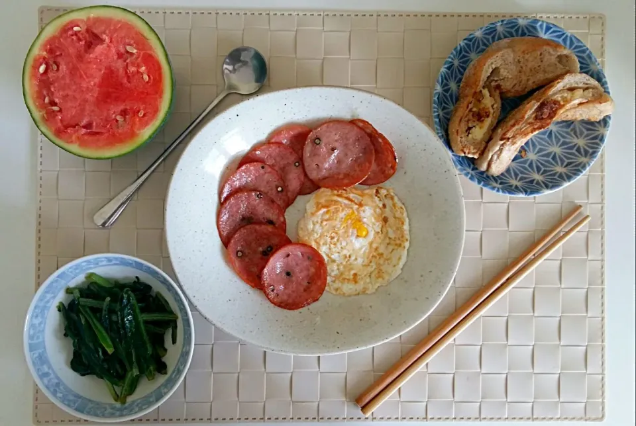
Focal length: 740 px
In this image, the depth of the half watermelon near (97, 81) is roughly 54.2 cm.
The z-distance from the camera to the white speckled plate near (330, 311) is 57.5 cm.
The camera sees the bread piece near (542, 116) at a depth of 56.3 cm.
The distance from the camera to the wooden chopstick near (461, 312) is 59.1 cm.
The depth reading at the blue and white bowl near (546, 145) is 59.3 cm.
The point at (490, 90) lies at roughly 57.5 cm from the camera.
